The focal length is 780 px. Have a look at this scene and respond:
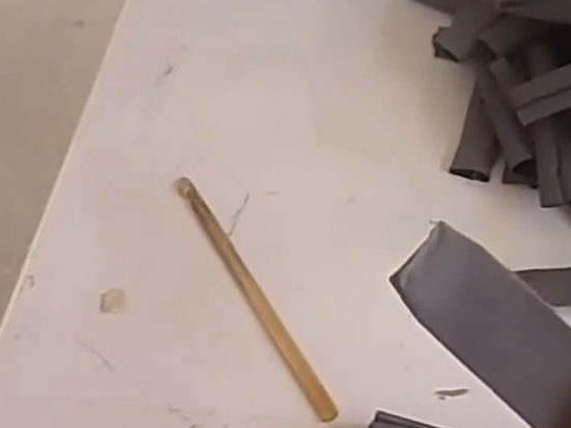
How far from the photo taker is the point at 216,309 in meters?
0.662

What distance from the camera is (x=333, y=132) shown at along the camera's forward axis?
2.507 feet

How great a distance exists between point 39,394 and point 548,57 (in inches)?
20.59

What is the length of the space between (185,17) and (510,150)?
39.0 cm

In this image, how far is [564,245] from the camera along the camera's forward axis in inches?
25.66

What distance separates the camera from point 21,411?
629 millimetres

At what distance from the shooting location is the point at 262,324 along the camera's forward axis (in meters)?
0.646

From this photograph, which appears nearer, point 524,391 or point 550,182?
point 524,391

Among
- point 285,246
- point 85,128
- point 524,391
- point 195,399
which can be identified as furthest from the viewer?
point 85,128

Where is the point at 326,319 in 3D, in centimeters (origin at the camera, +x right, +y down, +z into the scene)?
(3.4, 8.8, 64.4)

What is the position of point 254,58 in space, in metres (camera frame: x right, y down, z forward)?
(-0.032, -0.163, 0.836)

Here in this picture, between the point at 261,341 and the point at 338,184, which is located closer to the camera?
the point at 261,341

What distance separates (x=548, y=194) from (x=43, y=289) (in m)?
0.442

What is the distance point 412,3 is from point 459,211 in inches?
10.78

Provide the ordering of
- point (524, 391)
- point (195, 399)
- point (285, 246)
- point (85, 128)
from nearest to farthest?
1. point (524, 391)
2. point (195, 399)
3. point (285, 246)
4. point (85, 128)

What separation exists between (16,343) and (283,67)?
378 millimetres

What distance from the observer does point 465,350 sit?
34.2cm

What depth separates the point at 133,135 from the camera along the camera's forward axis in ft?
2.577

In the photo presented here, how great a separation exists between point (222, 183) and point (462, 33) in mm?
268

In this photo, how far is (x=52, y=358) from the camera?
653 millimetres

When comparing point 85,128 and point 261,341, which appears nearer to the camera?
point 261,341

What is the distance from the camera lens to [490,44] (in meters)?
0.706

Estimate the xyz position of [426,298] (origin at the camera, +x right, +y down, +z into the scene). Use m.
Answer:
(0.063, 0.038, 0.343)
